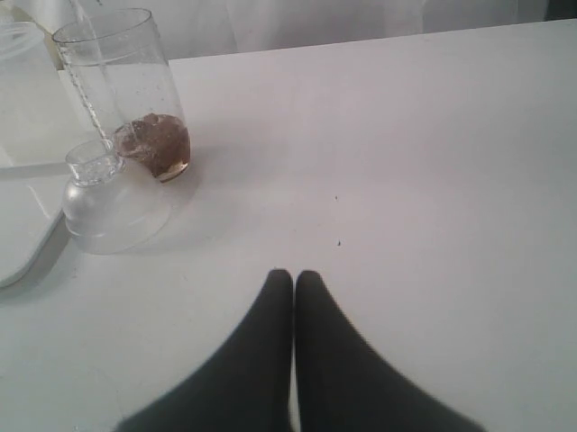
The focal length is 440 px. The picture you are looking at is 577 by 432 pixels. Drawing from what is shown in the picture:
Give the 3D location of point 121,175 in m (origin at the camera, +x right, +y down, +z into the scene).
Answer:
(-0.141, -0.018, 0.379)

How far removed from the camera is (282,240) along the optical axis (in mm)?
367

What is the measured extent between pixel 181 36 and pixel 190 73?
0.10 metres

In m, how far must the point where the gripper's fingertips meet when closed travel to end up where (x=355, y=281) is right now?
0.21

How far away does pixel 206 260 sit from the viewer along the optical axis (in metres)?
0.36

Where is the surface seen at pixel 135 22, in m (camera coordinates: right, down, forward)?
(-0.142, -0.164, 0.420)

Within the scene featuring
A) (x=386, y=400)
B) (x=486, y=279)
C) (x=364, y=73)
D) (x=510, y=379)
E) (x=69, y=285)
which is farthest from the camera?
(x=364, y=73)

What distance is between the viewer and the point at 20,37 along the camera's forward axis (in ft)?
1.56

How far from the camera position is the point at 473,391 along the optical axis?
0.804 ft

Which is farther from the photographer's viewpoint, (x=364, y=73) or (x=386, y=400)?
(x=364, y=73)

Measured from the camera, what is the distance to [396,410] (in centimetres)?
6.1

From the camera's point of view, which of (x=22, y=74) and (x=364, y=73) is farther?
(x=364, y=73)

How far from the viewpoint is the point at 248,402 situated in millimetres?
62

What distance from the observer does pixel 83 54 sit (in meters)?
0.37

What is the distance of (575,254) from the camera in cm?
30.9

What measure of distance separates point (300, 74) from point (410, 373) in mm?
485

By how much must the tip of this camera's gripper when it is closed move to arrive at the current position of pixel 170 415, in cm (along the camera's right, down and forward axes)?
(-1.7, -0.5, -6.1)

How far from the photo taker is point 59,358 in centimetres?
30.7

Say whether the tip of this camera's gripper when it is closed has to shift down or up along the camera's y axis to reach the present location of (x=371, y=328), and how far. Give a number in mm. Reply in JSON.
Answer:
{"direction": "down", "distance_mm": 51}

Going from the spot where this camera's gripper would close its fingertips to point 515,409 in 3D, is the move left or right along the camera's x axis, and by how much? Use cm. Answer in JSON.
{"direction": "right", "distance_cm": 11.8}

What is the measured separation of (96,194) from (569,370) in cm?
35.1

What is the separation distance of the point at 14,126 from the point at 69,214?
0.18m

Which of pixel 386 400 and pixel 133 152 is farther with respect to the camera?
pixel 133 152

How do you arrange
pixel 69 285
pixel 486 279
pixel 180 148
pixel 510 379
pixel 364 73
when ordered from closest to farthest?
1. pixel 510 379
2. pixel 486 279
3. pixel 69 285
4. pixel 180 148
5. pixel 364 73

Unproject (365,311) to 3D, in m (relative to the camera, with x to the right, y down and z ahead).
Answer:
(0.052, 0.077, 0.298)

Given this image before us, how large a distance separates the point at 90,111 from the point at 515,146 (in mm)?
397

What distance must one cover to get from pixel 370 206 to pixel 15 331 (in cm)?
29.3
